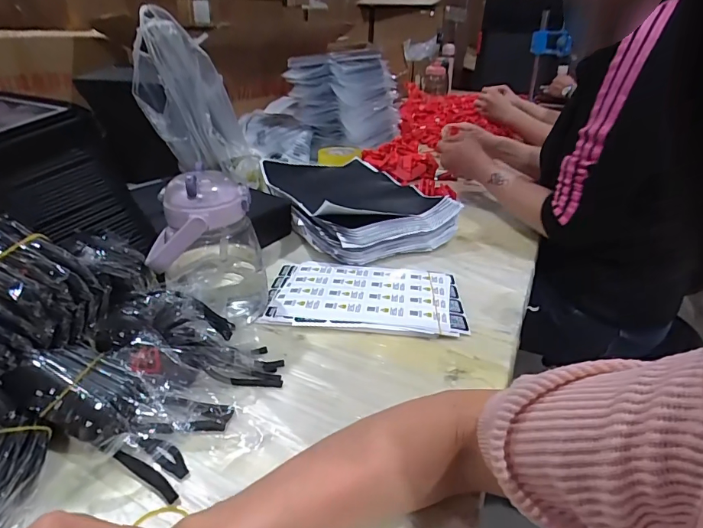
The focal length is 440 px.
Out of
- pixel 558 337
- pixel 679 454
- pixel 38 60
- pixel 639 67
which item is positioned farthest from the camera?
pixel 38 60

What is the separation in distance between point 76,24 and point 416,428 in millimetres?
1776

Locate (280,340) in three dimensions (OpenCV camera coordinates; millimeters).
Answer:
(-82, 89, 505)

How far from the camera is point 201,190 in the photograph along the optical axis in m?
0.461

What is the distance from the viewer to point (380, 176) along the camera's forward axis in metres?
0.856

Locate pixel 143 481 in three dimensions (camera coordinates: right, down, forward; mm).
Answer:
(-165, 173, 347)

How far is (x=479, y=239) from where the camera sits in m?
0.748

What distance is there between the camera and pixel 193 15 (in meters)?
2.092

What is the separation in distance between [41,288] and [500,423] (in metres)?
0.353

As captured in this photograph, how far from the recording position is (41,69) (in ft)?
4.054

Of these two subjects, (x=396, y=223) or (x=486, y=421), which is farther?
(x=396, y=223)

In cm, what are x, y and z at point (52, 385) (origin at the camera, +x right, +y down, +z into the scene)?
(-24.7, 10.0, 36.0)

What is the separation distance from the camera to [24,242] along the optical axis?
36.3cm

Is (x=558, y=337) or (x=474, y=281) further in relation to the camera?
(x=558, y=337)

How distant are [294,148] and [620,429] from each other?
1.012 m

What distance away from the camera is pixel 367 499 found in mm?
286

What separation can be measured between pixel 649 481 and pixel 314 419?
0.268 meters

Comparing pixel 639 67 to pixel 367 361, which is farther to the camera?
pixel 639 67

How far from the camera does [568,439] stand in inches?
9.61

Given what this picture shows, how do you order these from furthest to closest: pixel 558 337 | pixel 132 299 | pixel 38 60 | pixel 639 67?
1. pixel 38 60
2. pixel 558 337
3. pixel 639 67
4. pixel 132 299

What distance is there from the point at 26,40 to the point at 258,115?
0.634m

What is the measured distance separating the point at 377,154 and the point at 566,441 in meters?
0.850

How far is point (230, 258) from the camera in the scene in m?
0.566
